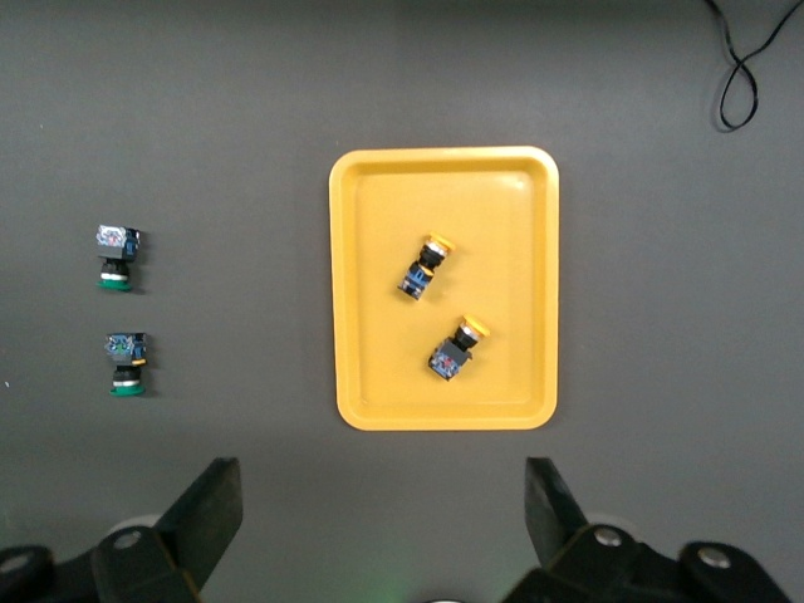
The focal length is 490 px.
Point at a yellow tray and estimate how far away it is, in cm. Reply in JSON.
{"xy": [490, 197], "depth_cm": 58.3}
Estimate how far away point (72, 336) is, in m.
0.63
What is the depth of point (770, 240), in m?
0.57
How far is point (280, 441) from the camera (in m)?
0.63
